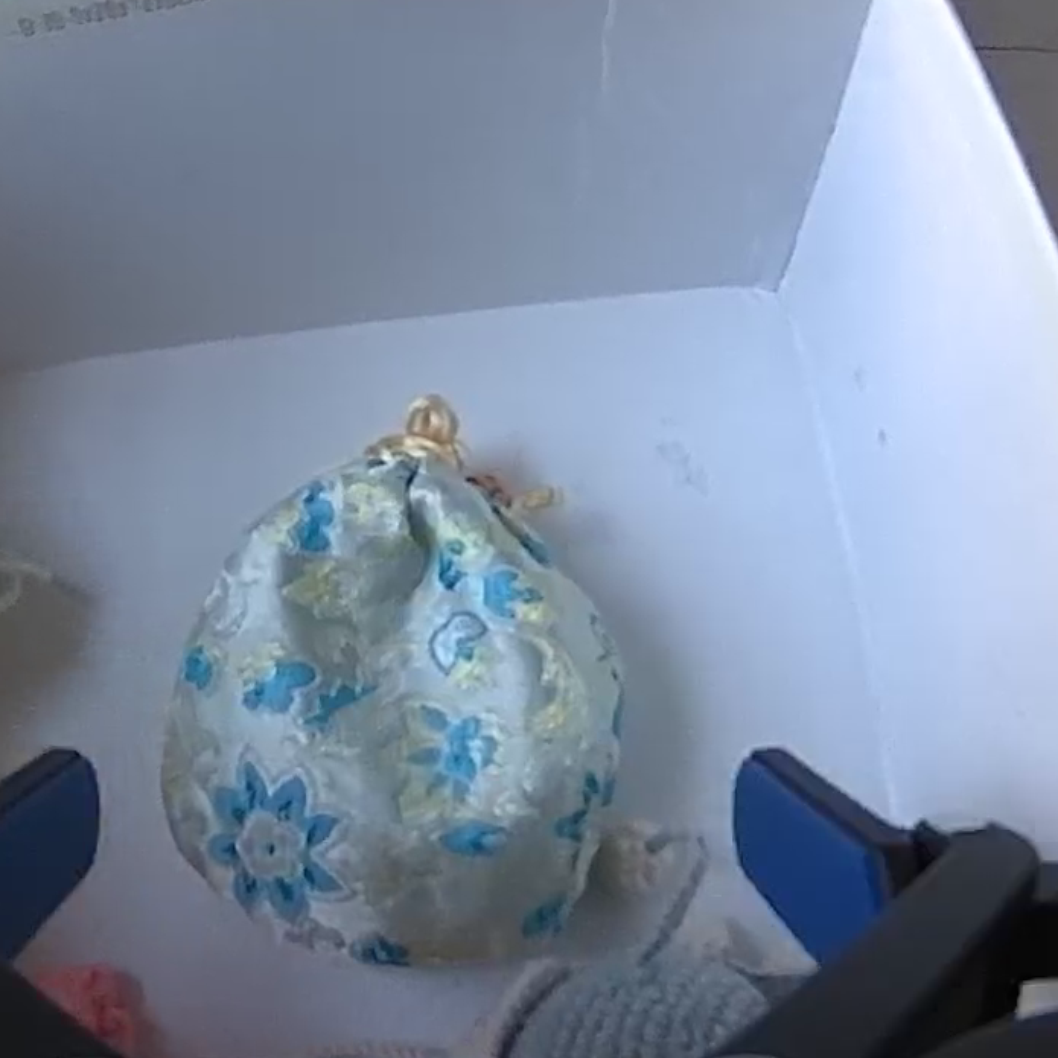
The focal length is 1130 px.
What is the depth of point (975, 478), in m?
0.164
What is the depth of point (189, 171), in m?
0.212
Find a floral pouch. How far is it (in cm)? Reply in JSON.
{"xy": [398, 696], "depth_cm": 20.5}
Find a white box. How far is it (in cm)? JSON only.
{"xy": [659, 181], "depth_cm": 22.5}
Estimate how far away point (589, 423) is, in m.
0.252
